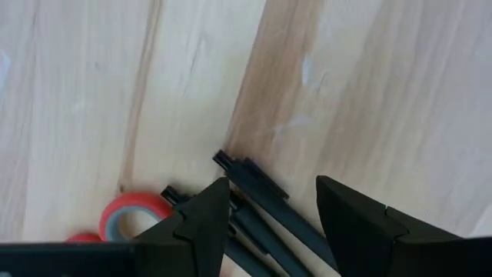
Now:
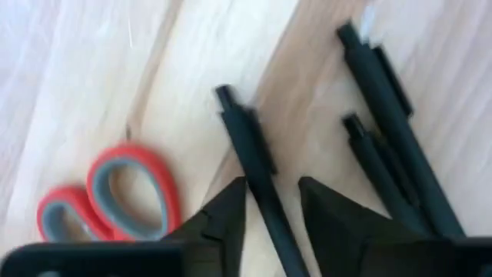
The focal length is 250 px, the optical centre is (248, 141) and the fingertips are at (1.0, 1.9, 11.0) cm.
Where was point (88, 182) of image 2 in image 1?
[100, 228]
